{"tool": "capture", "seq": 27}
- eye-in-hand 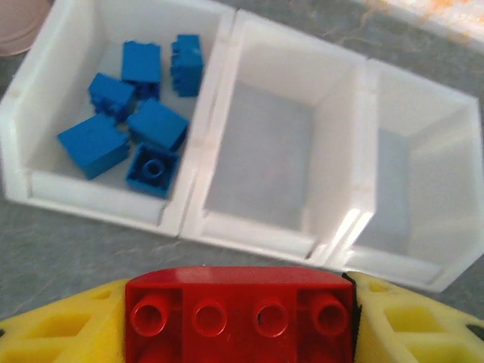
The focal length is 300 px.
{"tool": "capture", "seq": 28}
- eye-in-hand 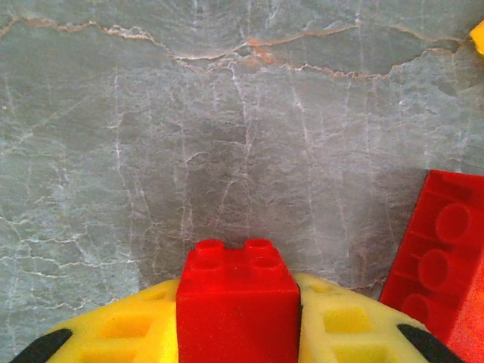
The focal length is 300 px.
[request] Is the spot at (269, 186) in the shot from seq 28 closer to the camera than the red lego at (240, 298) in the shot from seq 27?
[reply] nope
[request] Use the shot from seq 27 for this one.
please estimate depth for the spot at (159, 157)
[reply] ~22.5cm
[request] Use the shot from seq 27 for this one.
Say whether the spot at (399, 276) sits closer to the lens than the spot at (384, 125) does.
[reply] yep
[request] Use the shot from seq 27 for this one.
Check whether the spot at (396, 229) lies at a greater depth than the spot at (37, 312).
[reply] yep
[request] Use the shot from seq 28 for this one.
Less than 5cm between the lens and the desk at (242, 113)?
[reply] nope
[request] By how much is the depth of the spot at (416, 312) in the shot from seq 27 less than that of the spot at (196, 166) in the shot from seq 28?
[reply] 3.2cm
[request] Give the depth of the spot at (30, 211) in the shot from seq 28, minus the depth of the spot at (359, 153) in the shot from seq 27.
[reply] -12.6cm
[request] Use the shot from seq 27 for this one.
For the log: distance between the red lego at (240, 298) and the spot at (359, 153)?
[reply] ~18.1cm
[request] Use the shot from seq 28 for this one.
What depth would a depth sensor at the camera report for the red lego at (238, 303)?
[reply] ~7.3cm
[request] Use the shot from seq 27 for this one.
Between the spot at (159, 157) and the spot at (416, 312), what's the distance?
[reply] ~19.2cm
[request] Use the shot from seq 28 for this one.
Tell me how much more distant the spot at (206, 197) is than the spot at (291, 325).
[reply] ~3.1cm
